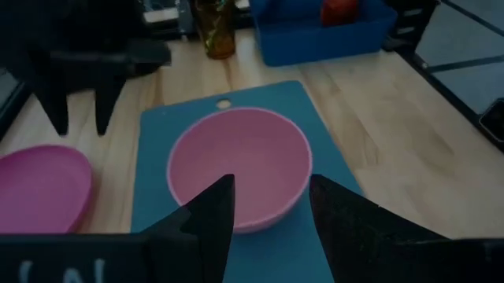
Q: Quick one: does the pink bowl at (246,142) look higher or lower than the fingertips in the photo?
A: Higher
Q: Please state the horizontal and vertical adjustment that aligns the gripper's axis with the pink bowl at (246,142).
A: Left 2.1 centimetres; down 5.5 centimetres
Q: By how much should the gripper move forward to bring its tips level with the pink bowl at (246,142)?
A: 21.3 centimetres
